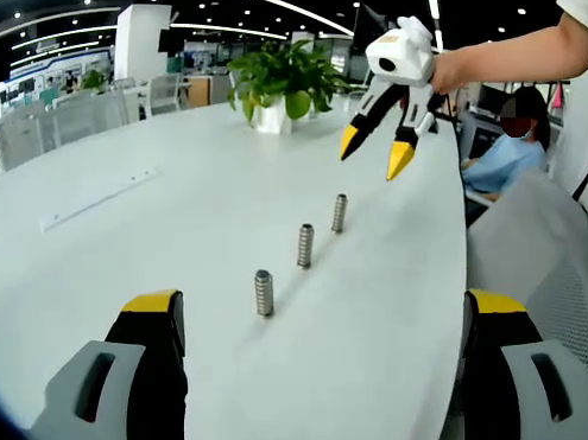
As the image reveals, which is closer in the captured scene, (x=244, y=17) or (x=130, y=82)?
(x=130, y=82)

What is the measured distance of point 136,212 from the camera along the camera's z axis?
0.354 m

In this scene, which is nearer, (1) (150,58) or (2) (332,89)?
(2) (332,89)

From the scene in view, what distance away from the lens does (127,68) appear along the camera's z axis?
151.13 inches

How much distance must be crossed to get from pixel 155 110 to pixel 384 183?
3.036m

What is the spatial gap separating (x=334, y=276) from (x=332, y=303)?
39 mm

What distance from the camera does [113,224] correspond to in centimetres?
32.2

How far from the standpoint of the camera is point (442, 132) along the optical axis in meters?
1.070

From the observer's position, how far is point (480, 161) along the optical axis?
3.050ft

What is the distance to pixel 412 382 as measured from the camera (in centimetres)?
17.1

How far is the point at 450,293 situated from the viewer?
0.837 feet

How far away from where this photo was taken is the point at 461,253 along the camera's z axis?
0.316 metres

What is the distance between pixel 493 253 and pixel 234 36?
7154 mm

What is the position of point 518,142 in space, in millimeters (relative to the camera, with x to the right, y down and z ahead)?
(980, -306, 736)

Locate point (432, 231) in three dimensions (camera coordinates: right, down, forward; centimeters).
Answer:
(22.2, 2.4, 36.2)

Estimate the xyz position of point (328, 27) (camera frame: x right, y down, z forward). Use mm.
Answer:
(766, -4798, 4931)

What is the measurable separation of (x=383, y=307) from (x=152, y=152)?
0.633 meters

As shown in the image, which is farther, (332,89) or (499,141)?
(499,141)

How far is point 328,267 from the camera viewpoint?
296 mm

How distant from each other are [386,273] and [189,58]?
687.8 centimetres

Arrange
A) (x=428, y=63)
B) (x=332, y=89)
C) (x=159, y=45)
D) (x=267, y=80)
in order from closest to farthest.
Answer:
1. (x=428, y=63)
2. (x=267, y=80)
3. (x=332, y=89)
4. (x=159, y=45)

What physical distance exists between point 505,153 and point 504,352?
1.185 meters

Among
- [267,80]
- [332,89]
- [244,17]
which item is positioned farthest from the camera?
[244,17]
